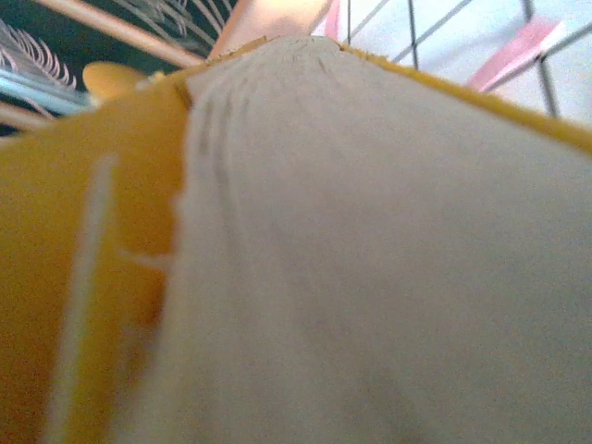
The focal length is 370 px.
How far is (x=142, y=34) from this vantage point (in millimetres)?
660

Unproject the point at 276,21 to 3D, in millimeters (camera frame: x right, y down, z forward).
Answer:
(-33, -341, 606)

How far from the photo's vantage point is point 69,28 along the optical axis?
0.66 meters

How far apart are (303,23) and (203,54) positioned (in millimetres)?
212

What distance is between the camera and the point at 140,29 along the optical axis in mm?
649

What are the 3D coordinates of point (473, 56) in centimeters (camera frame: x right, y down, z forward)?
(14.3, -13.6, 29.2)

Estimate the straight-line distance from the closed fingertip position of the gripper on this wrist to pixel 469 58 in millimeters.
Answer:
298

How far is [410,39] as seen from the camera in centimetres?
36.6

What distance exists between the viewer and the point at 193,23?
631mm

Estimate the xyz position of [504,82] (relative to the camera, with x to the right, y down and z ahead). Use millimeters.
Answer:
(151, -104, 262)

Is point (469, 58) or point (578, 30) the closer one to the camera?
point (578, 30)

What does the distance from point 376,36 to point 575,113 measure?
0.874 feet

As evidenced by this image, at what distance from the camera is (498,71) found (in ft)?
0.88

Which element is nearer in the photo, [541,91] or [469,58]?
[541,91]

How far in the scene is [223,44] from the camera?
0.67 m

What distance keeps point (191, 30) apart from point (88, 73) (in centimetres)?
27.4

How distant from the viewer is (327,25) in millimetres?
537

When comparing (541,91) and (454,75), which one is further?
(454,75)

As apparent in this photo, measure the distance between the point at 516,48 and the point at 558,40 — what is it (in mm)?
27

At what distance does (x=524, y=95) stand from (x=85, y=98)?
0.89m

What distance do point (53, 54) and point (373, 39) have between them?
25.71 inches

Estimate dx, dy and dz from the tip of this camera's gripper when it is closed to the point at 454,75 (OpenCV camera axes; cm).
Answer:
(13.2, -16.1, 21.2)

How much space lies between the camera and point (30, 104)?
785 mm
